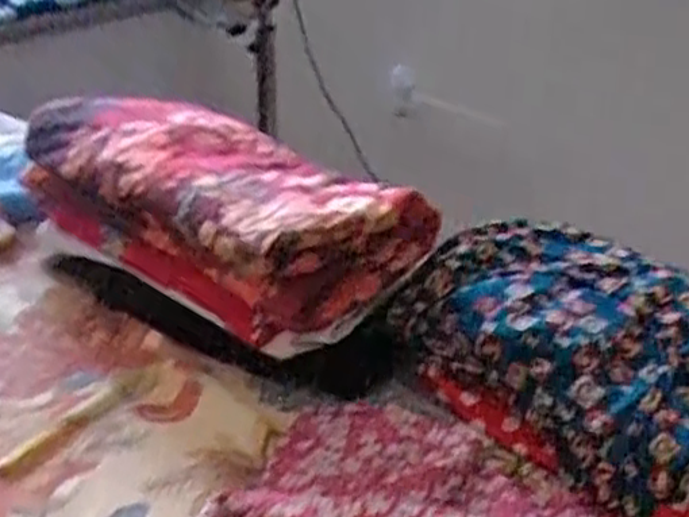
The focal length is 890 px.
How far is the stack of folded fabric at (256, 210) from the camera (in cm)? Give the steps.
Endpoints: (30, 113), (414, 266)
Physical size ~ 32.0 cm
Size in the image = sqrt((414 - 30)**2 + (266 - 113)**2) = 413 px
Depth = focal length * physical size / size in the image = 890 * 32.0 / 413 = 69.0 cm
